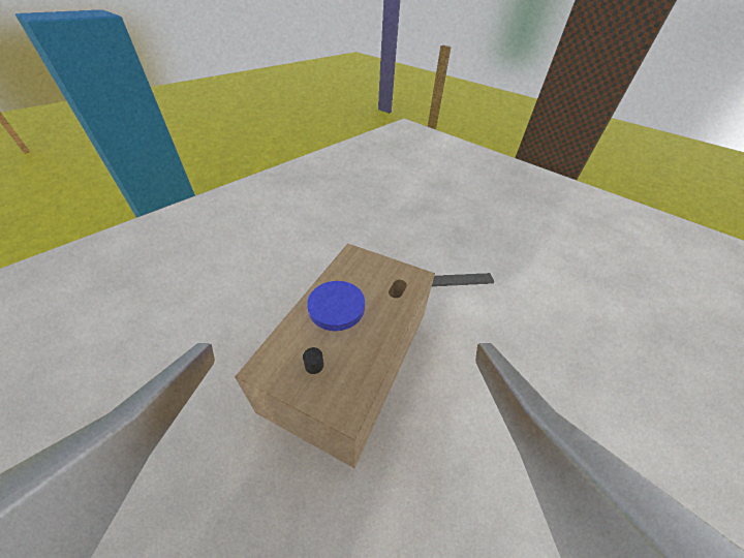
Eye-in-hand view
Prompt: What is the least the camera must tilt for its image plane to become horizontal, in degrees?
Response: 44

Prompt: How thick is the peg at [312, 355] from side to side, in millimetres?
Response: 11

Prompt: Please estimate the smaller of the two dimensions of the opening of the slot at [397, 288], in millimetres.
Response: 10

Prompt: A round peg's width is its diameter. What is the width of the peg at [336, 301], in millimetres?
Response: 36

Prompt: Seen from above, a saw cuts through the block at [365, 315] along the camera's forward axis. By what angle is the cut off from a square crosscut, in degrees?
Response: 65

